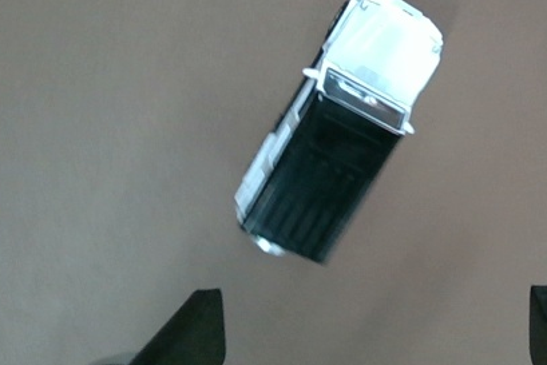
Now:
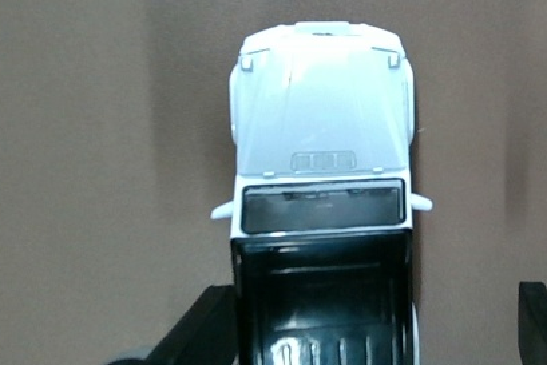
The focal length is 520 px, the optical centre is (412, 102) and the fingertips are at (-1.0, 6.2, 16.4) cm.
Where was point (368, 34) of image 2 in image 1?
[429, 26]
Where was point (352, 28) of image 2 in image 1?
[422, 18]
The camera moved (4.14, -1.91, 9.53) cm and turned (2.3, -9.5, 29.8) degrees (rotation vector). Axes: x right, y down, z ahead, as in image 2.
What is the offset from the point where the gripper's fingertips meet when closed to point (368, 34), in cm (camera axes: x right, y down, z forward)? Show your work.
Match in image 1: (429, 26)
Lens distortion: small
Without the rotation = (429, 26) rotated by (-2.3, 9.5, -29.8) degrees = (477, 25)
Parallax in x = 477 − 368 = 109 px
Pixels from centre = 477 − 412 = 65 px
Depth = (focal length × move right − pixels from centre × move ahead) / parallax = (520 × 4.14 − 65 × 9.53) / 109 = (2152.8 − 619.45) / 109 = 1533.35 / 109 = 14.1 cm
Right of the camera = (x − centre x) × depth / focal length = (368 − 412) × 14.1 / 520 = -1.2 cm
Down from the camera = (y − centre y) × depth / focal length = (34 − 102) × 14.1 / 520 = -1.8 cm
From the fingertips = (right, down, depth) − fingertips = (-1.2, -1.8, 14.1) − (-1.0, 6.2, 16.4) = (-0.2, -8.0, -2.3) cm
Between the fingers? no
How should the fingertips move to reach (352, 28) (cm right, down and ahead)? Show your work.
Match in image 1: (422, 18)
Lens distortion: small
Without the rotation = (422, 18) rotated by (-2.3, 9.5, -29.8) degrees = (467, 22)
Parallax in x = 467 − 352 = 115 px
Pixels from centre = 467 − 412 = 55 px
Depth = (focal length × move right − pixels from centre × move ahead) / parallax = (520 × 4.14 − 55 × 9.53) / 115 = (2152.8 − 524.15) / 115 = 1628.65 / 115 = 14.2 cm
Right of the camera = (x − centre x) × depth / focal length = (352 − 412) × 14.2 / 520 = -1.6 cm
Down from the camera = (y − centre y) × depth / focal length = (28 − 102) × 14.2 / 520 = -2.0 cm
From the fingertips = (right, down, depth) − fingertips = (-1.6, -2.0, 14.2) − (-1.0, 6.2, 16.4) = (-0.6, -8.2, -2.2) cm
Between the fingers? no
